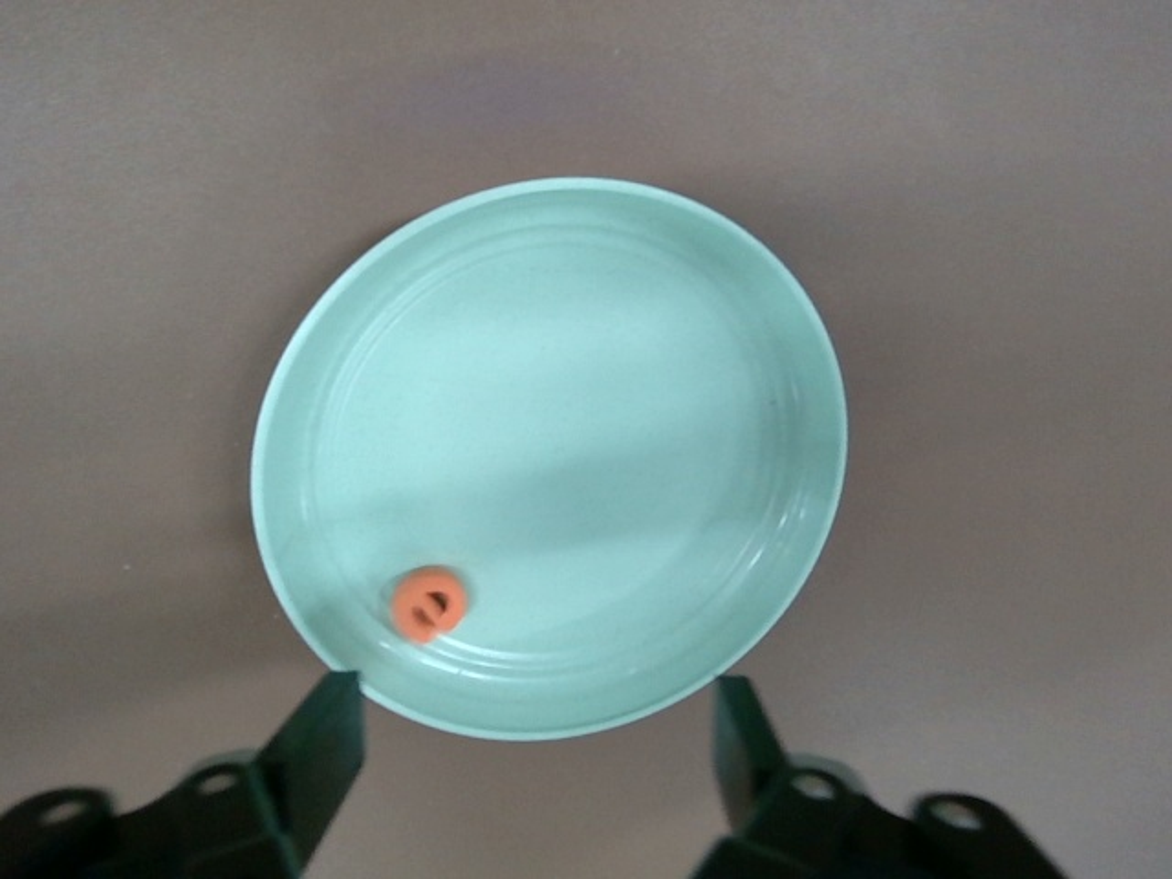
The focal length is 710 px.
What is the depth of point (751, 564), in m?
0.272
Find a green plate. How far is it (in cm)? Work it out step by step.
Pixel: (550, 401)
Edge pixels: (278, 595), (821, 323)
Size in the image = √((821 − 278)² + (595 − 323)²) = 607 px
Real size ≈ 19.5 cm
Depth = focal length × real size ÷ size in the image = 710 × 19.5 ÷ 607 = 22.8 cm
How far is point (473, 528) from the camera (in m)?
0.250
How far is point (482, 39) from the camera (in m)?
0.205
